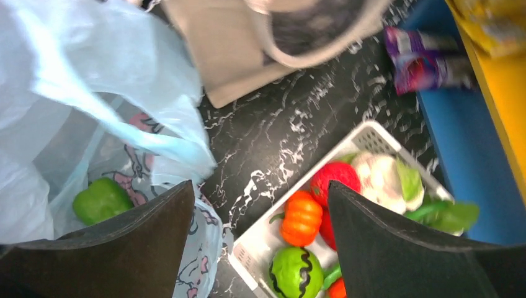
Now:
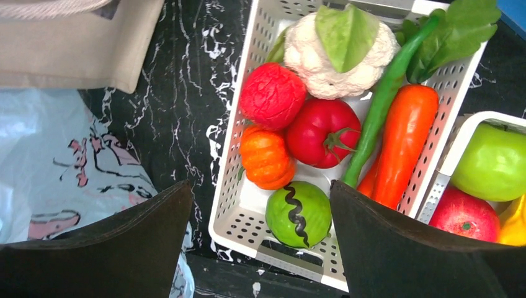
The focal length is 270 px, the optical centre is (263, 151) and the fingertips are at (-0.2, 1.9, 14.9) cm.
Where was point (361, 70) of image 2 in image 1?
[400, 204]
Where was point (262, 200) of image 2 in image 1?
[262, 248]
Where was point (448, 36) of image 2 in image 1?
[445, 216]
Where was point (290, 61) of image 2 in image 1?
[360, 172]
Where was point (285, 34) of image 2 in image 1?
[358, 153]
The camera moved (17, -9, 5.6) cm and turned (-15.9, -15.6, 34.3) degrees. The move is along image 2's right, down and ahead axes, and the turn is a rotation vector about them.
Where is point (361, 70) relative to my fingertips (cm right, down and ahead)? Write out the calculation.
Match in image 1: (400, 204)
Lens distortion: small
Without the rotation = (400, 204) rotated by (15.9, 15.6, -34.3) degrees = (496, 2)
Shift in x = 496 − 361 = 135 px
Pixels from centre = 496 − 263 = 233 px
Depth = (focal length × move right − pixels from centre × move ahead) / shift = (270 × 17 − 233 × 5.6) / 135 = (4590 − 1304.8) / 135 = 3285.2 / 135 = 24.3 cm
Right of the camera ≈ 9.0 cm
Down from the camera ≈ -7.4 cm
From the fingertips = (right, down, depth) − fingertips = (9.0, -7.4, 24.3) − (-0.2, 1.9, 14.9) = (9.2, -9.3, 9.4) cm
Would closing now pinch that exact spot? no
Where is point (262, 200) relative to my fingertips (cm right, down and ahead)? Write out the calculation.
Match in image 1: (262, 248)
Lens distortion: small
Without the rotation = (262, 248) rotated by (15.9, 15.6, -34.3) degrees = (366, 138)
Shift in x = 366 − 262 = 104 px
Pixels from centre = 366 − 263 = 103 px
Depth = (focal length × move right − pixels from centre × move ahead) / shift = (270 × 17 − 103 × 5.6) / 104 = (4590 − 576.8) / 104 = 4013.2 / 104 = 38.6 cm
Right of the camera = (x − centre x) × depth / focal length = (262 − 263) × 38.6 / 270 = -0.1 cm
Down from the camera = (y − centre y) × depth / focal length = (200 − 151) × 38.6 / 270 = 7.0 cm
From the fingertips = (right, down, depth) − fingertips = (-0.1, 7.0, 38.6) − (-0.2, 1.9, 14.9) = (0.1, 5.1, 23.7) cm
Would closing now pinch that exact spot? no
